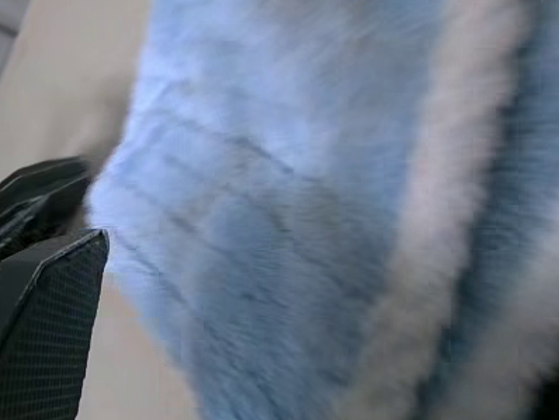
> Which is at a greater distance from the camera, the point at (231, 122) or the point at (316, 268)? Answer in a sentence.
Of the point at (231, 122) and the point at (316, 268), the one with the larger depth is the point at (231, 122).
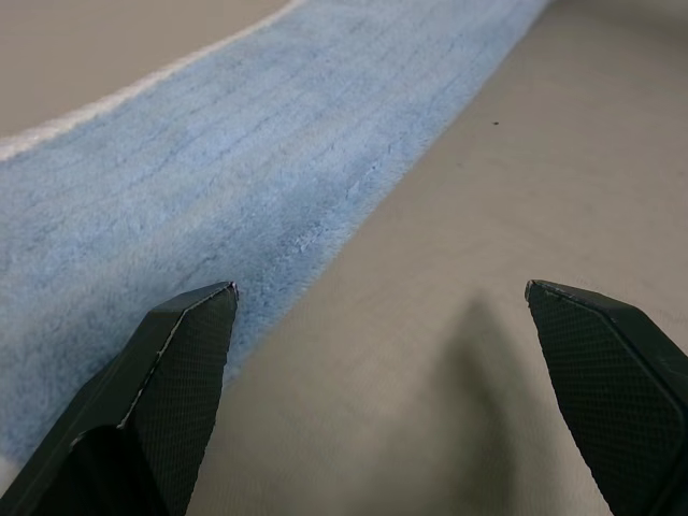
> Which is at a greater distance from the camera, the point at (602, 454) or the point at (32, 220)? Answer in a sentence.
Of the point at (602, 454) and the point at (32, 220), the one with the larger depth is the point at (32, 220).
